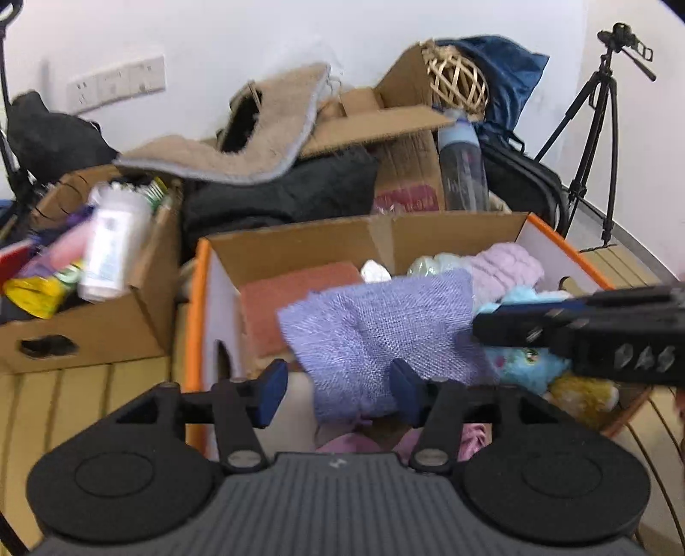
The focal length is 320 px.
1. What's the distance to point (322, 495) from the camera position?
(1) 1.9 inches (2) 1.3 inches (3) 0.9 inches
1
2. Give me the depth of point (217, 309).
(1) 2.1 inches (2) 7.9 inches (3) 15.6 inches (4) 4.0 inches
2
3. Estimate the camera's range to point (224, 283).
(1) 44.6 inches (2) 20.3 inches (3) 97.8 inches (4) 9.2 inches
4
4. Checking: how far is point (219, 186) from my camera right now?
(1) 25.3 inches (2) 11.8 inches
2
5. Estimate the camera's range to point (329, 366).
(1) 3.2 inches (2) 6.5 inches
2
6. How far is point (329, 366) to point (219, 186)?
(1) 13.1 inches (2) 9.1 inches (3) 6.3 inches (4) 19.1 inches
2
